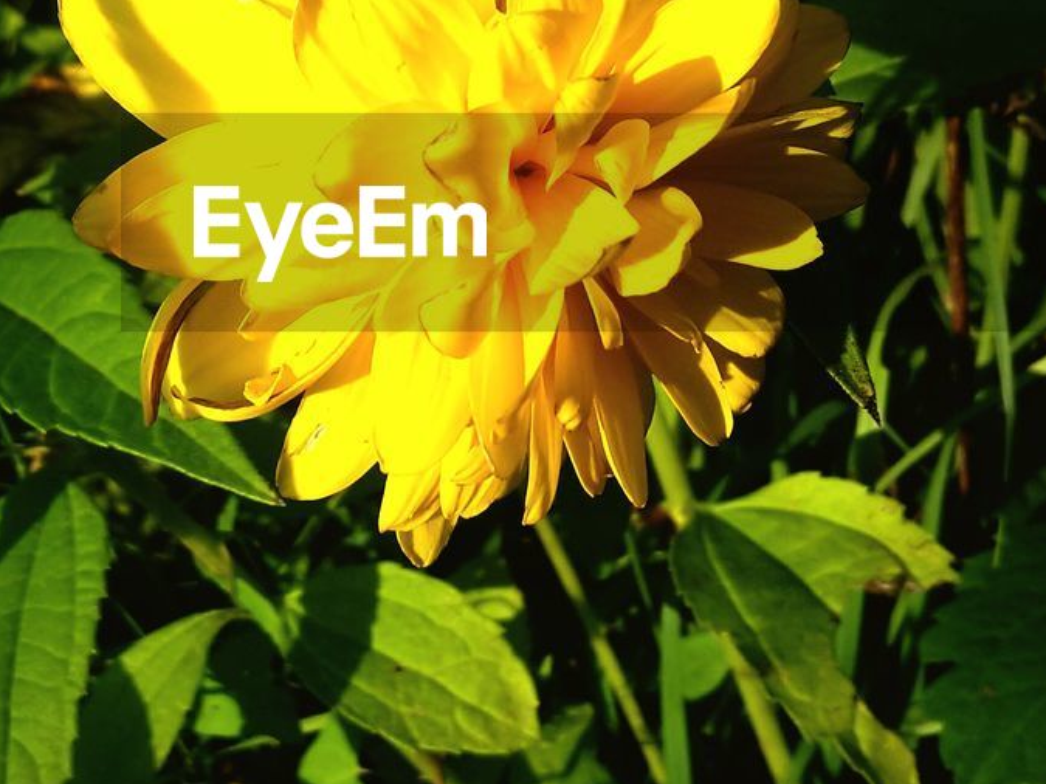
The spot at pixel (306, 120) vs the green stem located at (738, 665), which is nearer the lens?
The spot at pixel (306, 120)
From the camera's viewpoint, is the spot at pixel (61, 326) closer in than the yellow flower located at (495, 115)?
No
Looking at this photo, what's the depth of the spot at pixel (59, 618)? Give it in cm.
Approx. 28.6 centimetres
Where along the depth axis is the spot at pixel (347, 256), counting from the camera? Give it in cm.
Approx. 23.8 centimetres
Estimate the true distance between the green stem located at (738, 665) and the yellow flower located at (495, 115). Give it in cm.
Approx. 10.8 centimetres
